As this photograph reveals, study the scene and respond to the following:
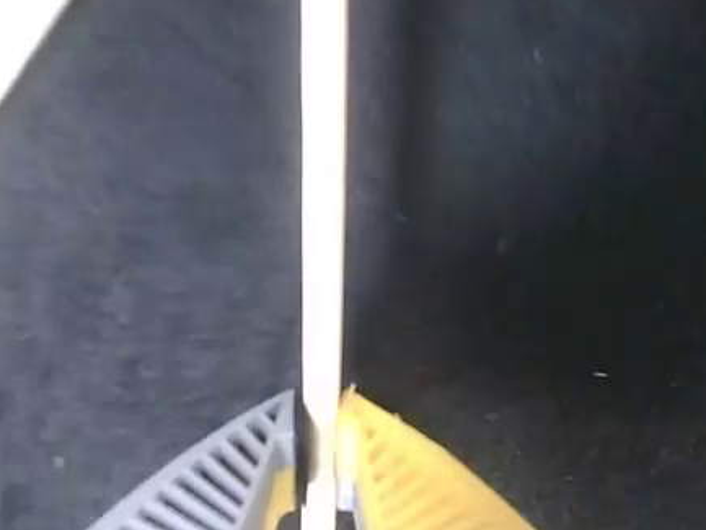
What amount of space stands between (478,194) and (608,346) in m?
0.04

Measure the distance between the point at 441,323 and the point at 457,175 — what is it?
0.089ft

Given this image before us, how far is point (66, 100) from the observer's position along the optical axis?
123 millimetres

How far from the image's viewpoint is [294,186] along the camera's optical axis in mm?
128

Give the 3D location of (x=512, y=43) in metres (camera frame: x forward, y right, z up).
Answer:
(0.123, 0.026, 0.036)

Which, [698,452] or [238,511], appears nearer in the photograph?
[238,511]

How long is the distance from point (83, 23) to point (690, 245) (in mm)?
111

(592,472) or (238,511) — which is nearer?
(238,511)

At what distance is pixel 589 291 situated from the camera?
0.444 feet

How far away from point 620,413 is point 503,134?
0.196ft

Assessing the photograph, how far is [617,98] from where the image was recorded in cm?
12.6

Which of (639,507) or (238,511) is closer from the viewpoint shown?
(238,511)

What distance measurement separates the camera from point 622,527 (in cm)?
14.9

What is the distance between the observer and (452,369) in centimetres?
13.8

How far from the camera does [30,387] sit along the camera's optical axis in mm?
133

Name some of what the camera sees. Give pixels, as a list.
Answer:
- single chopstick [323, 162]

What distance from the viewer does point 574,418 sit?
5.58 inches

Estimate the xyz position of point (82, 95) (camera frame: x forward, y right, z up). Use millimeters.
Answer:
(123, -44, 27)
